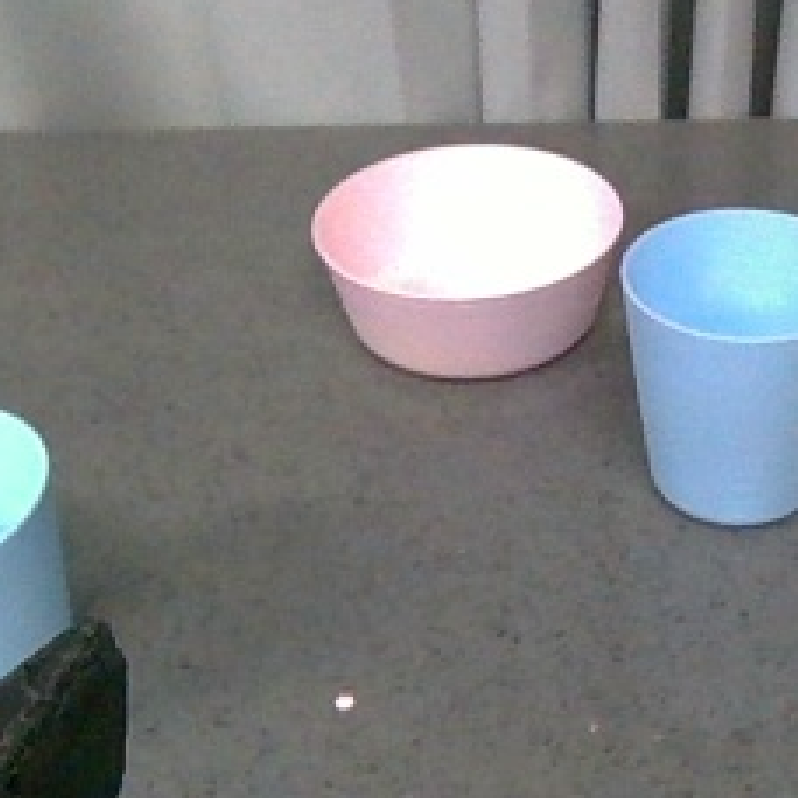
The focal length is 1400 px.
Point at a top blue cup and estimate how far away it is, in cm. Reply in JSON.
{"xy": [747, 302], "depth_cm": 46.8}
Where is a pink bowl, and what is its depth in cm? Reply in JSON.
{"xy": [467, 253], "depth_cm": 59.5}
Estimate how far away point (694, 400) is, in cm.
42.3
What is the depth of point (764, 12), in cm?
70.8
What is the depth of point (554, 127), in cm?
72.1
